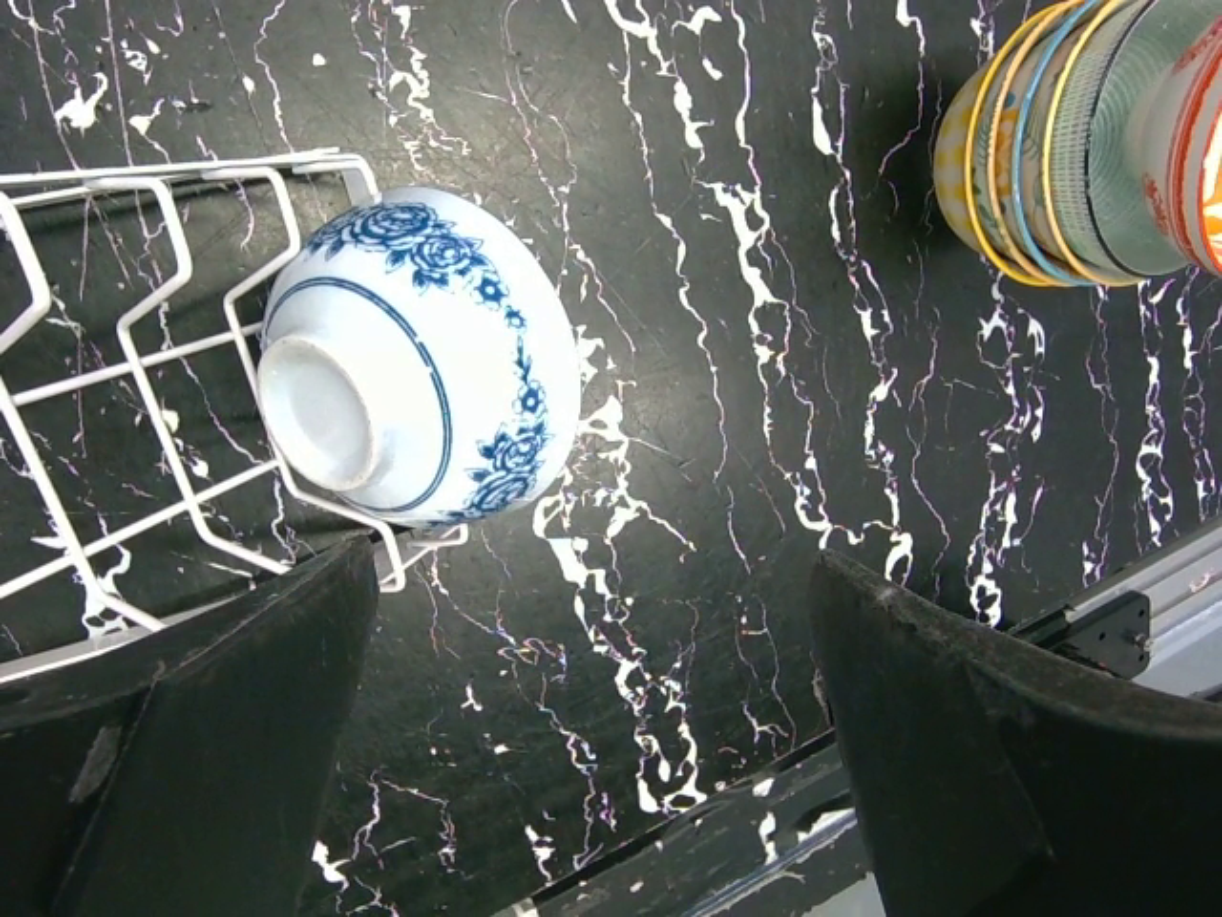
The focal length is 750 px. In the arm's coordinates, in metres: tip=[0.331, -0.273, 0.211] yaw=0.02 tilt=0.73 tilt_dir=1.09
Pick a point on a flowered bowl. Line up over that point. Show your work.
Flowered bowl: pixel (422, 377)
Spot straight below the gripper: (484, 464)
Gap right in the image ≈ -0.017 m
Gap up in the image ≈ 0.027 m
Image right, in the arm's axes = (cos(yaw), sin(yaw)) = (cos(0.02), sin(0.02)) = (1.000, 0.020)
Image up, in the arm's axes = (-sin(yaw), cos(yaw)) = (-0.020, 1.000)
Move = gap right · image right + gap up · image up = -0.017 · (1.000, 0.020) + 0.027 · (-0.020, 1.000) = (-0.018, 0.027) m
New position = tip + move = (0.331, -0.273) + (-0.018, 0.027) = (0.313, -0.246) m
Length of the move = √((-0.018)² + 0.027²) = 0.032 m
Lined up before the move (within 0.02 m)? 0.032 ≥ 0.02, so no
